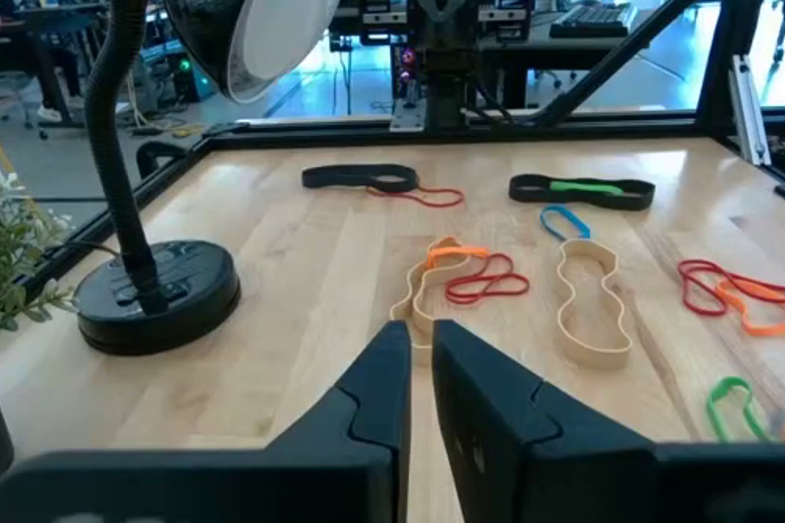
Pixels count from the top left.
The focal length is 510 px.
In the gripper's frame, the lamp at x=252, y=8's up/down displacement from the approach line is 8.2 centimetres up.
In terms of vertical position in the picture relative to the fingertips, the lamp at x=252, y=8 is further up.
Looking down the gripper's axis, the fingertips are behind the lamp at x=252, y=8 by 18.0 centimetres.
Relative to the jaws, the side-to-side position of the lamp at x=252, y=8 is 6.9 centimetres to the left.
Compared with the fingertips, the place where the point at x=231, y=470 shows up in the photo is lower.
